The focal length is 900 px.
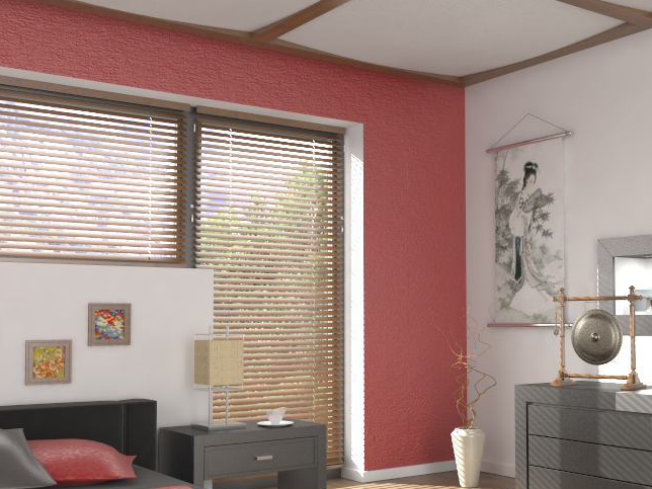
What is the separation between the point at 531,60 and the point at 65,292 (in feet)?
8.89

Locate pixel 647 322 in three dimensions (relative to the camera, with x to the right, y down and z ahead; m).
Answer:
(1.64, 0.40, 4.46)

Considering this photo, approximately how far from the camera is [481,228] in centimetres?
559

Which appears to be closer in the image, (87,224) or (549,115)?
(87,224)

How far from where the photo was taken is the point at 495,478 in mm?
5204

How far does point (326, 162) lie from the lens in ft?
17.9

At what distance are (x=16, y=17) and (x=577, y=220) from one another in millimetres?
3024

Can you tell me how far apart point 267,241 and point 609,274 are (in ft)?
6.32

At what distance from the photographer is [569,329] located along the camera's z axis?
4.93m

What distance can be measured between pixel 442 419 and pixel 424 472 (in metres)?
0.35

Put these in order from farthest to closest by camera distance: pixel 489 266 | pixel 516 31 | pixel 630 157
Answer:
pixel 489 266 → pixel 630 157 → pixel 516 31

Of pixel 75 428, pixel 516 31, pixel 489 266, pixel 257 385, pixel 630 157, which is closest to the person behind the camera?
pixel 75 428

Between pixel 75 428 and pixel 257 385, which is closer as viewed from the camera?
pixel 75 428

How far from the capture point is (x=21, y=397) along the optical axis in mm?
4105

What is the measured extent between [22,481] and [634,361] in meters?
2.73

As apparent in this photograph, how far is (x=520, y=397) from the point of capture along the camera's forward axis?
445 cm

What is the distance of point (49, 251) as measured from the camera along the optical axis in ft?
14.9

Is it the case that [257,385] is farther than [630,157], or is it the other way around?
[257,385]

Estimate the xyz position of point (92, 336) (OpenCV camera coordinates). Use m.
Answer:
(-1.08, 0.43, 4.28)

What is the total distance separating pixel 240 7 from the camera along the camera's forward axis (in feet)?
13.5

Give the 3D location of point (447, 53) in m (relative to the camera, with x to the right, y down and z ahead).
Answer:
(0.64, -0.99, 4.67)

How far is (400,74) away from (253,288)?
1.50 m

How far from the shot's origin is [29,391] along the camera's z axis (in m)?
4.12
